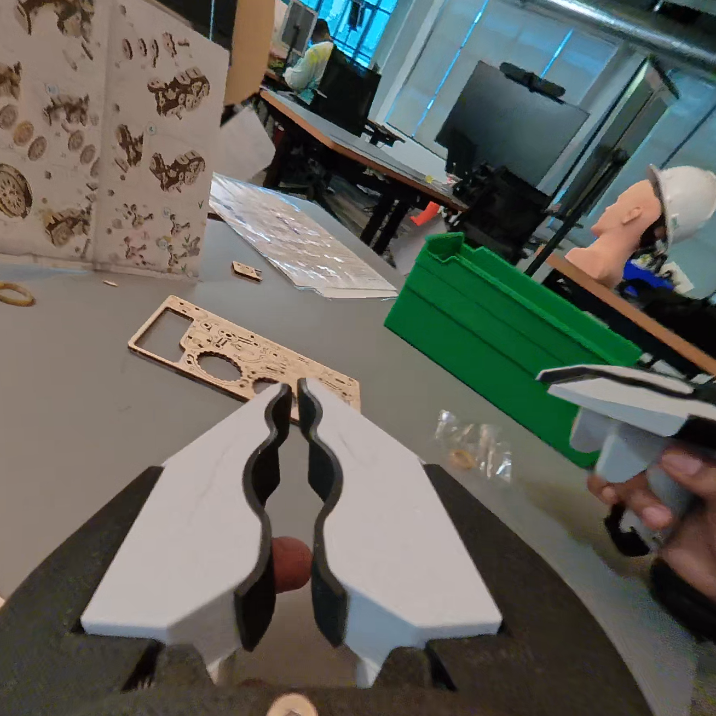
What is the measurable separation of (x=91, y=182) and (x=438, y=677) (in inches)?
13.31

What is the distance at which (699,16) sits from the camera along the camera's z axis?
5.418m

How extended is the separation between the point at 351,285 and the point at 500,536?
0.519m

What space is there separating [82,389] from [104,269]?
0.443 feet

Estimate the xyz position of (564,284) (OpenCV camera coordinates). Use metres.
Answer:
(0.747, -0.248, 1.834)

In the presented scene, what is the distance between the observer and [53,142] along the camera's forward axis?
0.262 metres

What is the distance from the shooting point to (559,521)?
1.213 feet

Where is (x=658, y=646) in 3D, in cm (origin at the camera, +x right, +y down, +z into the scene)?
(20.0, 19.7, 30.0)

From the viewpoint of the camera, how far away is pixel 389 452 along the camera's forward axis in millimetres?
99

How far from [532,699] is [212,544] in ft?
0.169

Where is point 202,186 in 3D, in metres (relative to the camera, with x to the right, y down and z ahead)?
(-0.126, -0.131, 0.358)

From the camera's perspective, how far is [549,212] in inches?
48.61

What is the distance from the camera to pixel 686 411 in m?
0.257

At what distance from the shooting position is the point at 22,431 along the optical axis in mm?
177

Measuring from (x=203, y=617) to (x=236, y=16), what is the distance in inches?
17.05

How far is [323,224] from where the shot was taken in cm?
76.9

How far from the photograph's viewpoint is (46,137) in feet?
0.850
